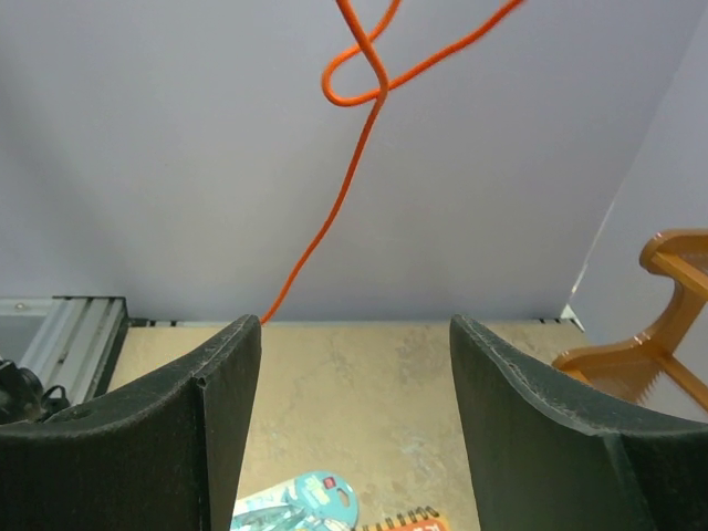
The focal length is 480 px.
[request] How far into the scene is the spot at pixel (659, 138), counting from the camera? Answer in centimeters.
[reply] It's 65.4cm away.
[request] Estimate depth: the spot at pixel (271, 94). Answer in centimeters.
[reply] 58.1cm from the camera.
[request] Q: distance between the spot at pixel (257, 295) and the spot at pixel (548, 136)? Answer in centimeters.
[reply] Best guess: 48.2cm.
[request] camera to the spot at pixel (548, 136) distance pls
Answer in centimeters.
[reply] Roughly 66.5cm from the viewpoint.
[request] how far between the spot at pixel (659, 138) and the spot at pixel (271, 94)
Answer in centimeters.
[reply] It comes to 52.7cm.
